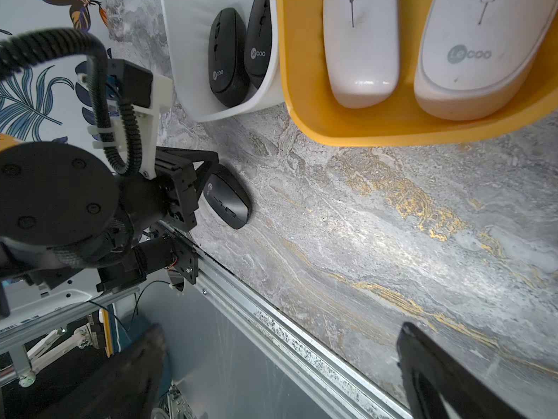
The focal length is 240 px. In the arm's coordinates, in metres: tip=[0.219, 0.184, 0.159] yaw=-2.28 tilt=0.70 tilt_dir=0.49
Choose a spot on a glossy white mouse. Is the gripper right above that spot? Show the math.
Glossy white mouse: pixel (359, 18)
Spot straight below the gripper: (393, 231)
Gap right in the picture ≈ -0.028 m
Gap up in the picture ≈ 0.151 m
Picture right, in the arm's axes = (cos(yaw), sin(yaw)) = (cos(-2.28), sin(-2.28)) = (-0.651, -0.759)
Picture up, in the arm's axes = (-sin(yaw), cos(yaw)) = (0.759, -0.651)
Move = gap right × picture right + gap up × picture up = -0.028 × (-0.651, -0.759) + 0.151 × (0.759, -0.651) = (0.133, -0.077) m
New position = tip + move = (0.219, 0.184) + (0.133, -0.077) = (0.352, 0.107) m
Distance to move = √(0.133² + (-0.077)²) = 0.154 m
Lined up (within 0.02 m)? 0.154 ≥ 0.02, so no
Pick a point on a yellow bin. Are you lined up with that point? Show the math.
Yellow bin: pixel (328, 119)
Spot straight below the gripper: (393, 231)
Gap right in the picture ≈ -0.046 m
Gap up in the picture ≈ 0.088 m
Picture right, in the arm's axes = (cos(yaw), sin(yaw)) = (cos(-2.28), sin(-2.28)) = (-0.651, -0.759)
Picture up, in the arm's axes = (-sin(yaw), cos(yaw)) = (0.759, -0.651)
Move = gap right × picture right + gap up × picture up = -0.046 × (-0.651, -0.759) + 0.088 × (0.759, -0.651) = (0.097, -0.022) m
New position = tip + move = (0.219, 0.184) + (0.097, -0.022) = (0.316, 0.162) m
Distance to move = √(0.097² + (-0.022)²) = 0.099 m
Lined up (within 0.02 m)? 0.099 ≥ 0.02, so no
